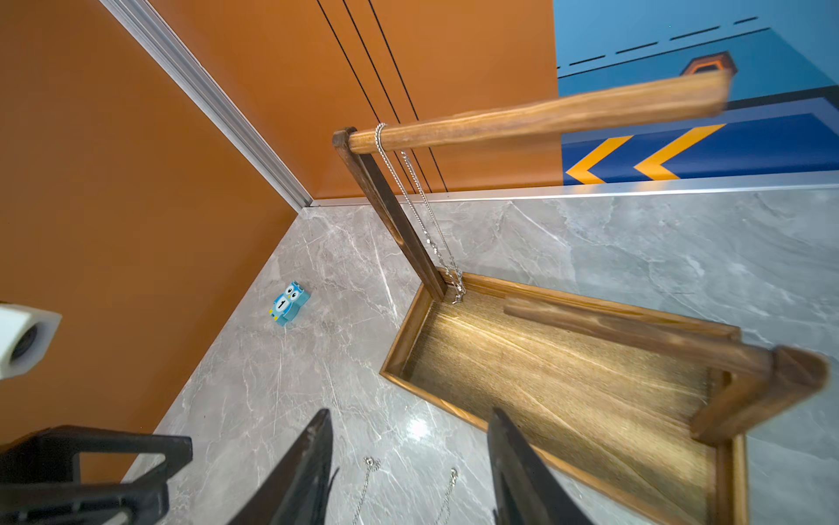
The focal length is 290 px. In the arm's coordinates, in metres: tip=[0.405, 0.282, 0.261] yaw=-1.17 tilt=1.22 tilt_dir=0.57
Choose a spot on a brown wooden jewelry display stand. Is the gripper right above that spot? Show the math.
Brown wooden jewelry display stand: at (633, 392)
Spot straight below the gripper: (526, 495)
Error right in the picture ≈ 0.113 m
Error up in the picture ≈ 0.068 m
Picture right, in the arm's axes = (cos(yaw), sin(yaw)) = (cos(-1.17), sin(-1.17)) = (0.390, -0.921)
Picture up, in the arm's axes = (-sin(yaw), cos(yaw)) = (0.921, 0.390)
Move = error right · picture right + error up · picture up = 0.113 · (0.390, -0.921) + 0.068 · (0.921, 0.390) = (0.107, -0.078) m
Goal = tip + move = (0.405, 0.282) + (0.107, -0.078) = (0.512, 0.204) m
Length of the move = √(0.107² + (-0.078)²) = 0.132 m
Lined up (within 0.02 m)? 0.132 ≥ 0.02, so no
